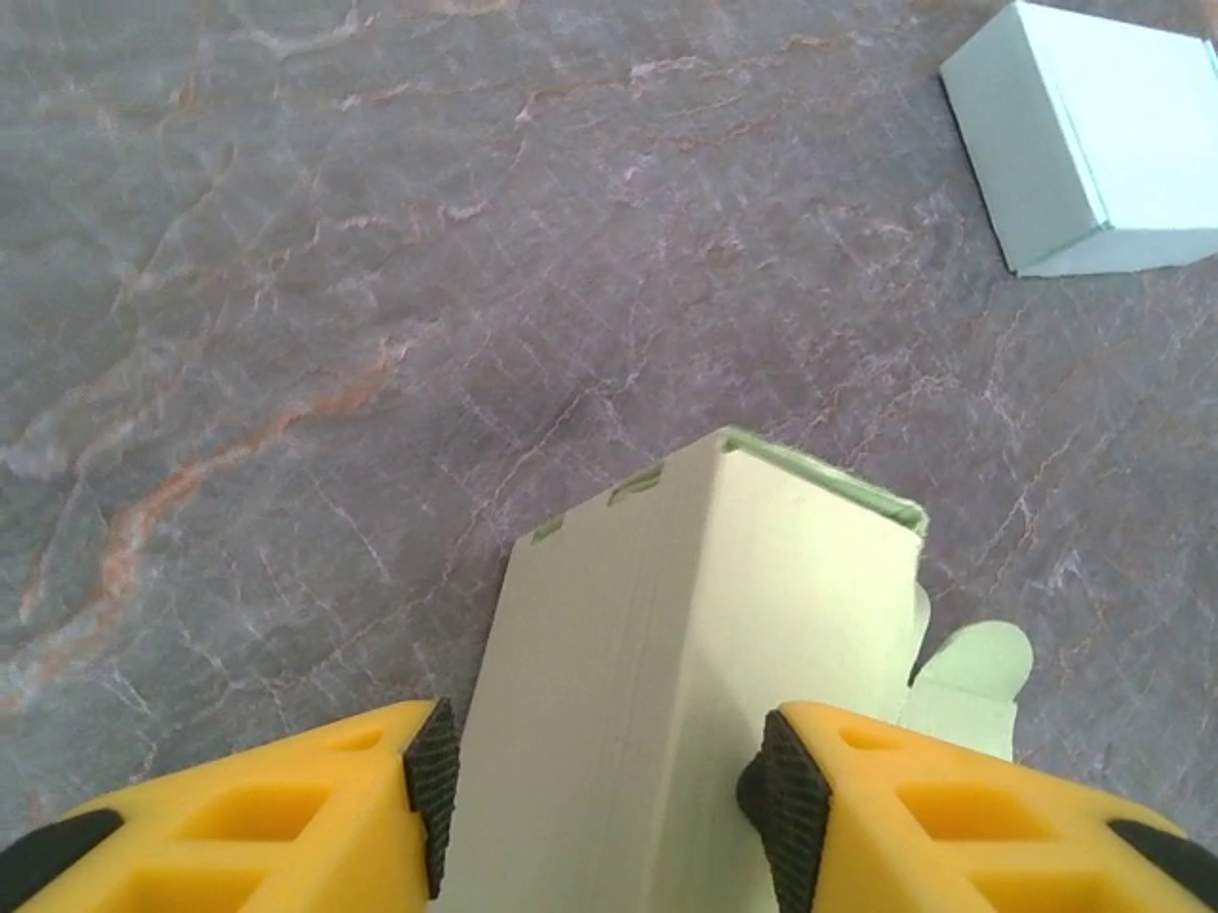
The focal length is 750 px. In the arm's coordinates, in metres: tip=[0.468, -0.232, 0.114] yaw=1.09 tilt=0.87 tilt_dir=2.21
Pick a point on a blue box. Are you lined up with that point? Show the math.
Blue box: at (1104, 134)
Going straight down, the gripper lands at: (423, 716)
Gap right in the picture ≈ 0.252 m
Gap up in the picture ≈ 0.223 m
Picture right, in the arm's axes = (cos(yaw), sin(yaw)) = (cos(1.09), sin(1.09)) = (0.462, 0.887)
Picture up, in the arm's axes = (-sin(yaw), cos(yaw)) = (-0.887, 0.462)
Move = gap right · picture right + gap up · picture up = 0.252 · (0.462, 0.887) + 0.223 · (-0.887, 0.462) = (-0.081, 0.327) m
Target = tip + move = (0.468, -0.232) + (-0.081, 0.327) = (0.387, 0.095) m
Distance to move = √((-0.081)² + 0.327²) = 0.337 m
Lined up (within 0.02 m)? 0.337 ≥ 0.02, so no
